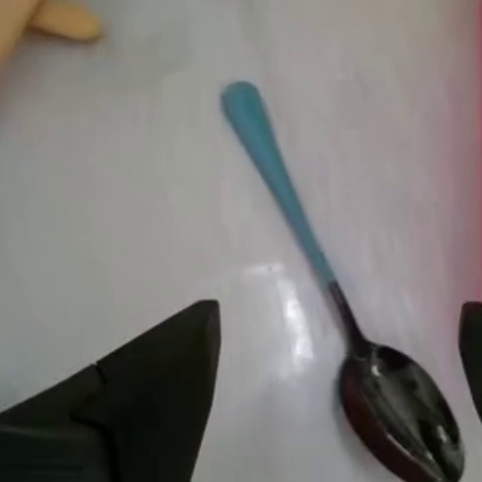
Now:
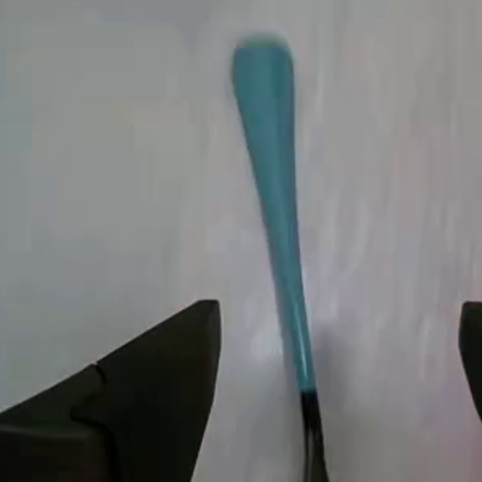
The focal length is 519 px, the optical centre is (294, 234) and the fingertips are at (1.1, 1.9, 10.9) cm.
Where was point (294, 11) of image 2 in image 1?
[249, 61]
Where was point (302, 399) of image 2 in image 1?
[329, 288]
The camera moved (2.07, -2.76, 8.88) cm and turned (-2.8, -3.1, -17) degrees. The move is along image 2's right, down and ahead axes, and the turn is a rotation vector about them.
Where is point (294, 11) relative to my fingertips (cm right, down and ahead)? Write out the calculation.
Match in image 1: (249, 61)
Lens distortion: small
Corrected for the turn = (249, 61) rotated by (2.8, 3.1, 17) degrees = (333, 31)
Parallax in x = 333 - 294 = 39 px
Pixels from centre = 333 - 294 = 39 px
Depth = (focal length * move right - pixels from centre * move ahead) / parallax = (519 * 2.07 - 39 * 8.88) / 39 = (1074.33 - 346.32) / 39 = 728.01 / 39 = 18.7 cm
Right of the camera = (x - centre x) * depth / focal length = (294 - 294) * 18.7 / 519 = 0.0 cm
Down from the camera = (y - centre y) * depth / focal length = (11 - 234) * 18.7 / 519 = -8.0 cm
Offset = (right, down, depth) - fingertips = (0.0, -8.0, 18.7) - (1.1, 1.9, 10.9) = (-1.1, -9.9, 7.8) cm
Is that point where the fingertips would close? no
